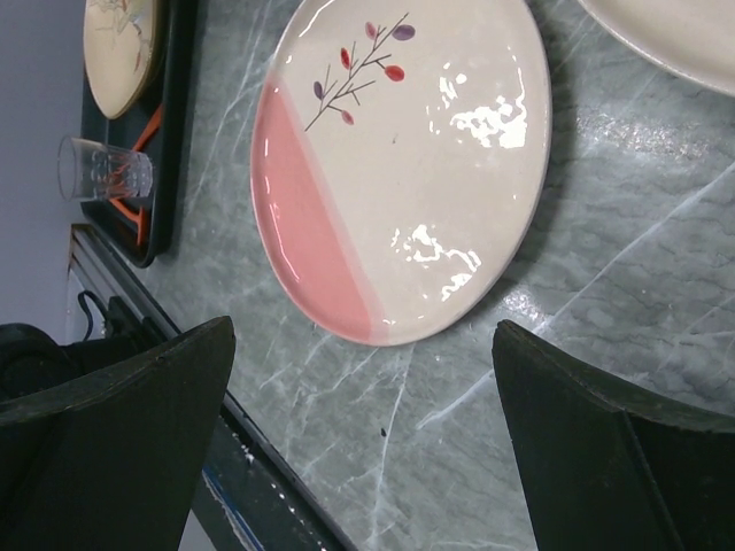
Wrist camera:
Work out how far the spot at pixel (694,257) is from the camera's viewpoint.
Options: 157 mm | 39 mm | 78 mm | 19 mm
157 mm

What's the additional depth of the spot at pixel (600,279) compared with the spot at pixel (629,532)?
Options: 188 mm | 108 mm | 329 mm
108 mm

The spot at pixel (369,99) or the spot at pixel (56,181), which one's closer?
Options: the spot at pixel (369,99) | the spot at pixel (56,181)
the spot at pixel (369,99)

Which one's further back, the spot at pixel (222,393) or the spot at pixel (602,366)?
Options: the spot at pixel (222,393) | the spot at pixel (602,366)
the spot at pixel (602,366)

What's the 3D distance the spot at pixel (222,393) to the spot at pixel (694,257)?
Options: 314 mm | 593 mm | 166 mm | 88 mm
166 mm

